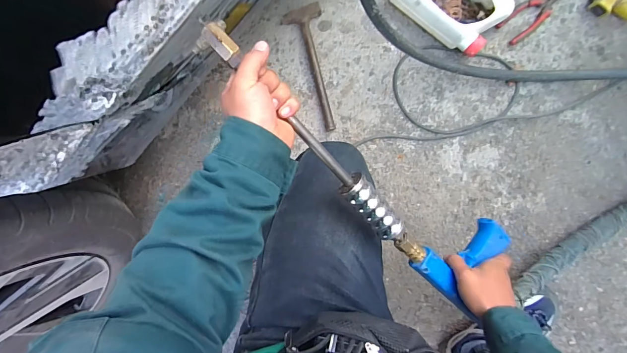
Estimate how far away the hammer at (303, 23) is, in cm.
77.0
